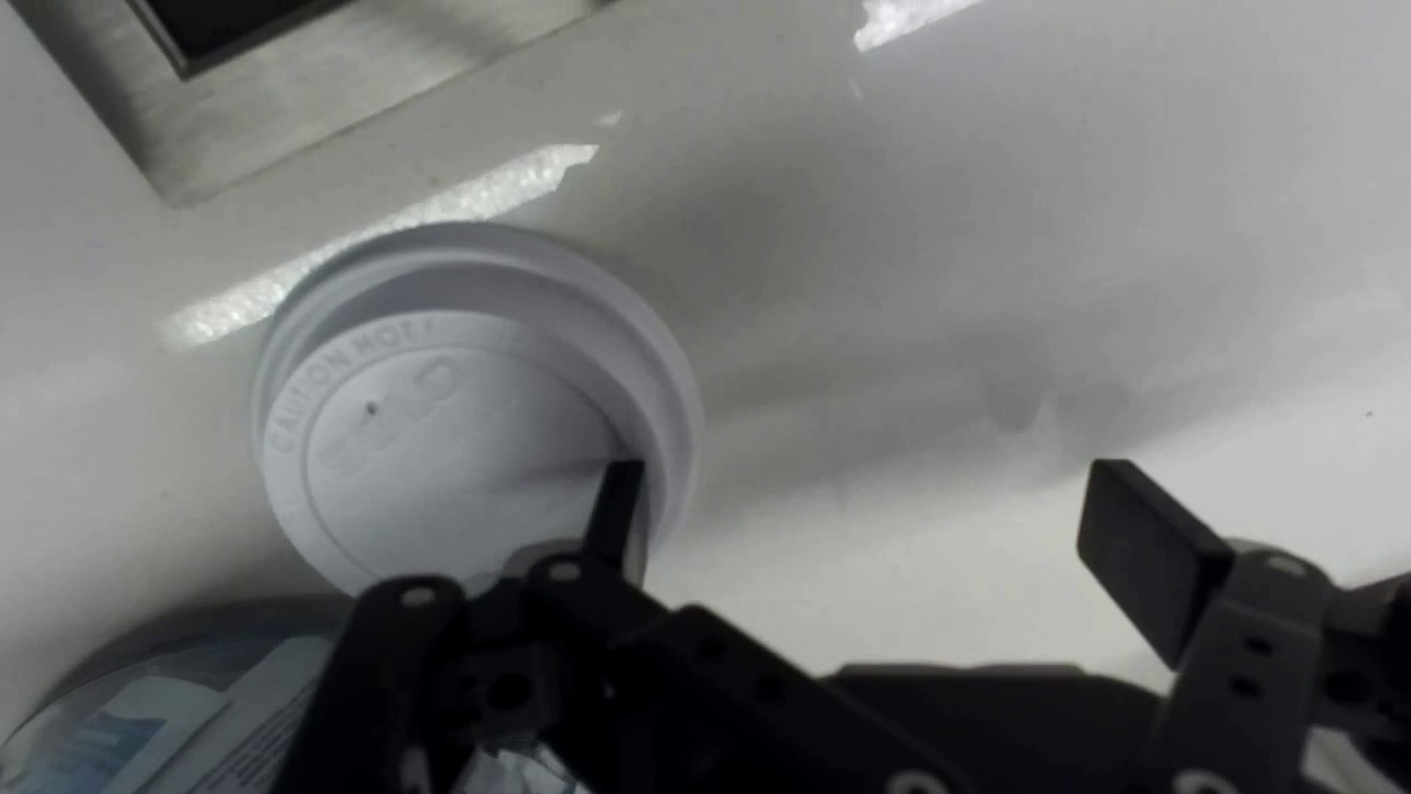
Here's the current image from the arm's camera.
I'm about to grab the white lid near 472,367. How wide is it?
I'd say 3.3 in.
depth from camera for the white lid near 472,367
Looks like 5.8 in.
